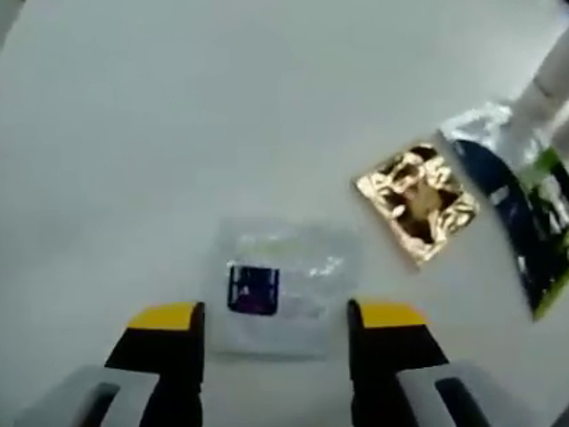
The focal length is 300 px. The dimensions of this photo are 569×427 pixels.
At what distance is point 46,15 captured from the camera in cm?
24.5

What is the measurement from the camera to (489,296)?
0.14m

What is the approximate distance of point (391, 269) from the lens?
0.491 ft

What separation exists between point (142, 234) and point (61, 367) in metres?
0.10

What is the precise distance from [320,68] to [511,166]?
0.532 feet

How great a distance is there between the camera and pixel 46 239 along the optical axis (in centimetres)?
14.6

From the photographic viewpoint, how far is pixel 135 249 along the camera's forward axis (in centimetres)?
14.9

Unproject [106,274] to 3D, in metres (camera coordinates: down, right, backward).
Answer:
(0.038, -0.099, -0.143)

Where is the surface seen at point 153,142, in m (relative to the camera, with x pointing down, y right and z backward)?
(-0.044, -0.084, -0.172)

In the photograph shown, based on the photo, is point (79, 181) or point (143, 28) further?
point (143, 28)

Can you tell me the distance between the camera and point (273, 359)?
5.27 inches

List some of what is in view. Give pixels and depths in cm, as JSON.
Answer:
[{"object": "dark blue label", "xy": [273, 285], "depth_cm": 12.8}, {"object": "gold sachet", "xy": [418, 199], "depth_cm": 16.3}, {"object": "white table", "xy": [210, 85], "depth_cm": 18.9}]

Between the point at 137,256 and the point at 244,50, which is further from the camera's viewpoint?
the point at 244,50

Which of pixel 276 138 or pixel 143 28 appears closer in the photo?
pixel 276 138

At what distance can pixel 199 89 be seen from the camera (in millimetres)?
187

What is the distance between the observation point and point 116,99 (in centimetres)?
18.5

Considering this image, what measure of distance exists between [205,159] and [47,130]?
0.482 feet

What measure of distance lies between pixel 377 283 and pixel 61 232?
0.19 meters
